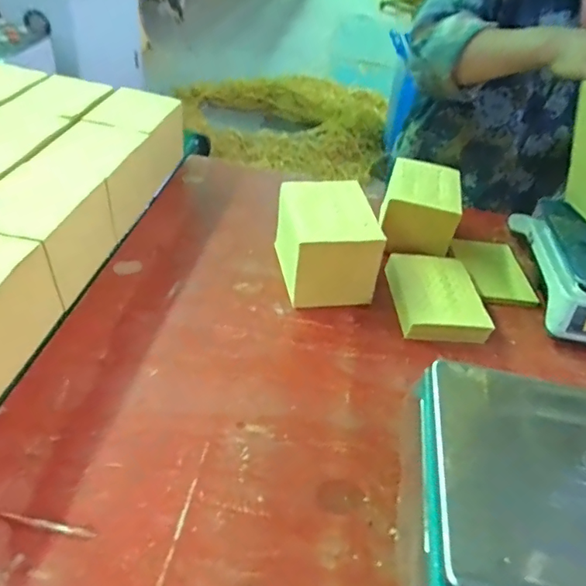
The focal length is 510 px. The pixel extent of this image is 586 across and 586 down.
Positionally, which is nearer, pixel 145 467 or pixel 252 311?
pixel 145 467

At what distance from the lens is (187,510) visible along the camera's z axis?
0.485 metres

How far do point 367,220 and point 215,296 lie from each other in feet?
0.781

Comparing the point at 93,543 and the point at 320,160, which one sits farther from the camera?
the point at 320,160

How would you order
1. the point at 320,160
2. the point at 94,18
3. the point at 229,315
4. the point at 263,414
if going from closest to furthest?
the point at 263,414 → the point at 229,315 → the point at 94,18 → the point at 320,160

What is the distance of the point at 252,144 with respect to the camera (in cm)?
272.1

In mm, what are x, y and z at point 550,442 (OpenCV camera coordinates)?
(239, 139, 471)

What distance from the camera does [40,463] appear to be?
505 mm

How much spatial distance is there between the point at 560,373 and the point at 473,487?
0.360 meters

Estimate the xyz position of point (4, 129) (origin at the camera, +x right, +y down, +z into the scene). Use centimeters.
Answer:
(-44.5, -25.3, 78.2)

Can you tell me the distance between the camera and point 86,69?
2258 millimetres

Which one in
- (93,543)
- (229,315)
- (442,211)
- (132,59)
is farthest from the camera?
(132,59)

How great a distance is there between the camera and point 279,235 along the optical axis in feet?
2.646

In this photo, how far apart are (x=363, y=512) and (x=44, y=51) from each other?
1.928 meters

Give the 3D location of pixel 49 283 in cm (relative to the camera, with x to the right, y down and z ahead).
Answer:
(-29.1, -1.2, 60.7)

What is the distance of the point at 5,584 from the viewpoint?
42.0 cm

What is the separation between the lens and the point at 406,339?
69.6cm

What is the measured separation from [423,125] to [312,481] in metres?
0.752

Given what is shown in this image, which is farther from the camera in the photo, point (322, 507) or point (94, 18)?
point (94, 18)

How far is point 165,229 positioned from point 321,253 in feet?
0.976

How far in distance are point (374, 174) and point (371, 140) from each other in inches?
7.05

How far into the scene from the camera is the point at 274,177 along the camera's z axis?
1.001 metres

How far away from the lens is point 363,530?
490 mm
